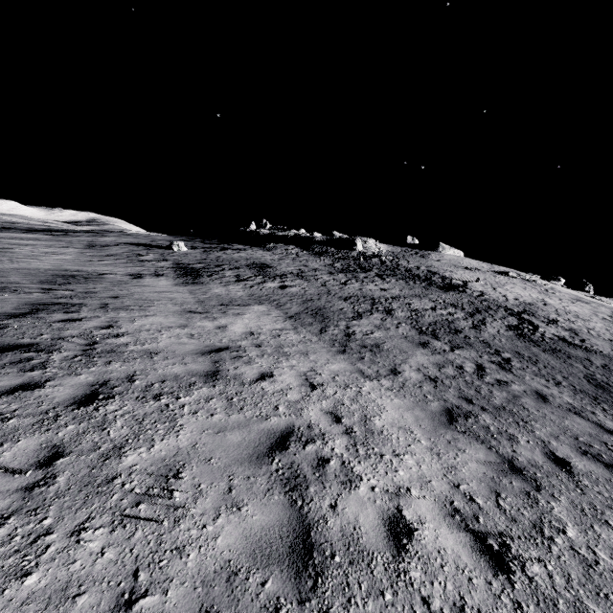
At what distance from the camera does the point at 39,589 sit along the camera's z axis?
2359 mm

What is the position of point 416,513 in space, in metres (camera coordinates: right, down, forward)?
(1.35, 2.55, 3.76)

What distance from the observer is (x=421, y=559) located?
3150 mm

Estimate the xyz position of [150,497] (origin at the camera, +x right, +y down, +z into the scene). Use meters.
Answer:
(-1.69, 2.07, 3.32)

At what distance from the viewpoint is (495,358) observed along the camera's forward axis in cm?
1212

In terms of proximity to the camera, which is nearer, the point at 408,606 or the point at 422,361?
the point at 408,606

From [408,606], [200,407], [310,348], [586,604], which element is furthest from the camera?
[310,348]

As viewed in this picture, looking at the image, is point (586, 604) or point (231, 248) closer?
point (586, 604)

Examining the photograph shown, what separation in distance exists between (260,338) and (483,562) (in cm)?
782

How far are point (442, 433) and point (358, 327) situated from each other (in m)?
7.89

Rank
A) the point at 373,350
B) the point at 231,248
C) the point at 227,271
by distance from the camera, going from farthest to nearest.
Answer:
the point at 231,248, the point at 227,271, the point at 373,350

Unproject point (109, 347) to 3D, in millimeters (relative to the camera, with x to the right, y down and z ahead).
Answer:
(-4556, 942, 7094)

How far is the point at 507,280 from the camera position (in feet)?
126

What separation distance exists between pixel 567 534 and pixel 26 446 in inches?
267

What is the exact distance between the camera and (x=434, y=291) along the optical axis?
2486 cm

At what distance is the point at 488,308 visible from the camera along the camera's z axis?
68.4 feet

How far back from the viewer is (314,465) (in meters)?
4.25

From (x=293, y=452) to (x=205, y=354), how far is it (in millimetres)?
4064

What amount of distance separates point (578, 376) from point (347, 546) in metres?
12.5

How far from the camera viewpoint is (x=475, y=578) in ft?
10.1

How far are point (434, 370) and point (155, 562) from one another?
29.1 ft

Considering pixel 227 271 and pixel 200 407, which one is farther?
pixel 227 271

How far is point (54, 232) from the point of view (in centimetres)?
3941
